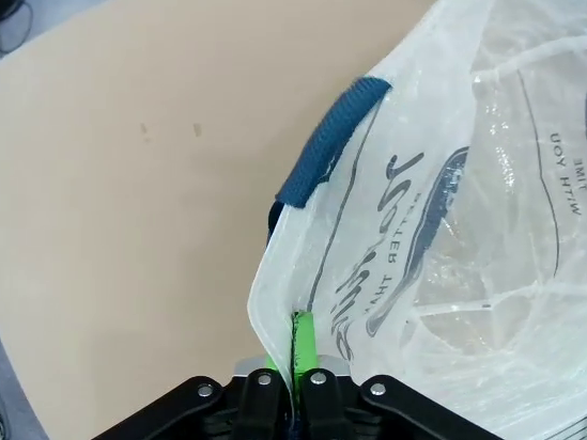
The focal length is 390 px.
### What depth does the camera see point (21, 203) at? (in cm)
~36.7 cm

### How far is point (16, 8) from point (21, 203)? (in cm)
~152.3 cm

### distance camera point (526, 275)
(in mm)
~299 mm

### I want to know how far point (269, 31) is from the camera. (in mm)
~354 mm

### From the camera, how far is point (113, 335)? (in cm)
~38.6 cm

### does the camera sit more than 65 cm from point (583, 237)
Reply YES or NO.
NO

